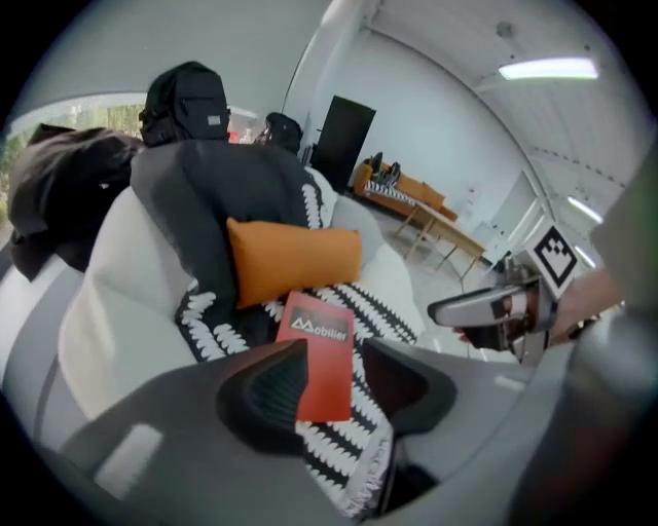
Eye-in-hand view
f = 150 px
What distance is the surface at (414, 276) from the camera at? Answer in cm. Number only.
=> 120.2
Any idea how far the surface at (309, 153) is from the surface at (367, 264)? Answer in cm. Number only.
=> 189.8
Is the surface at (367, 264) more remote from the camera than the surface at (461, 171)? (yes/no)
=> No.
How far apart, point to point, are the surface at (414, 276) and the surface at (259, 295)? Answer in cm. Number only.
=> 122.8
